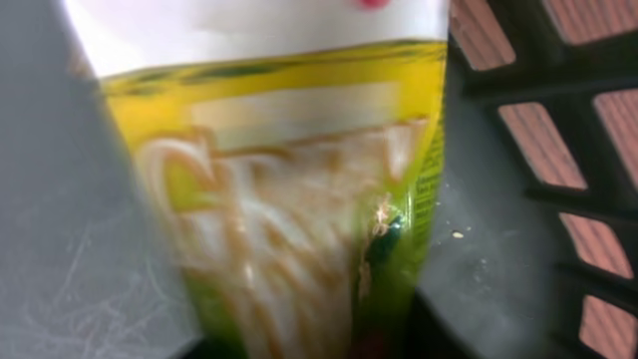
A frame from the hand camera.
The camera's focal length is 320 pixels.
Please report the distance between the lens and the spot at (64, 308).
0.091 meters.
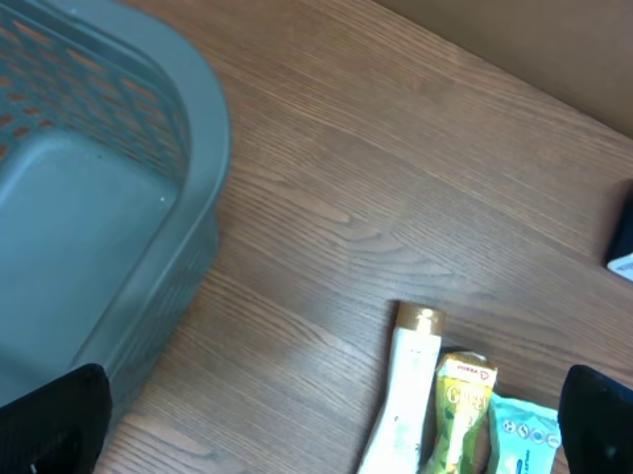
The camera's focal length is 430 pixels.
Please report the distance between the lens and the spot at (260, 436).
0.443 meters.
